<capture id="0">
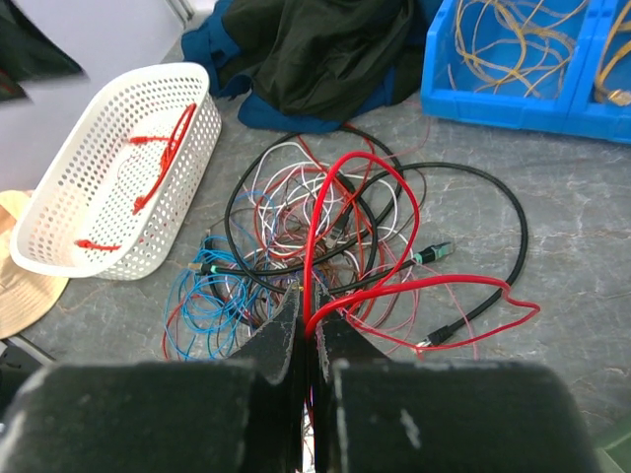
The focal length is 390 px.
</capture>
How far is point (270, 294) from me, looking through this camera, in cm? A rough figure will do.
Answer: 45
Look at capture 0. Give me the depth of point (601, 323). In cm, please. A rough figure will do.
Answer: 34
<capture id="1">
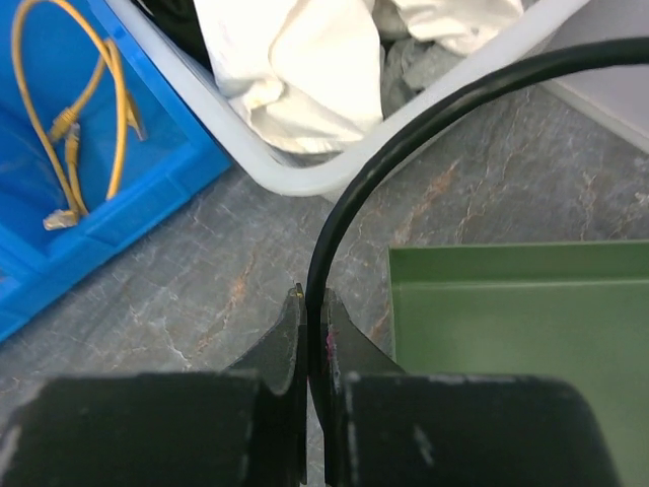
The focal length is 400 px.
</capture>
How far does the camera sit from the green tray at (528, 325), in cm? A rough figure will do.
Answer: 23
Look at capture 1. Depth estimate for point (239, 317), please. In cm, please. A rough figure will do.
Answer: 28
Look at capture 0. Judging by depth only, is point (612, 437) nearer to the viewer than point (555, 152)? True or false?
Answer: True
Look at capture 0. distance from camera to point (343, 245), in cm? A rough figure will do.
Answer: 44
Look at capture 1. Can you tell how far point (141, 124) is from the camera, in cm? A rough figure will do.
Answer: 36
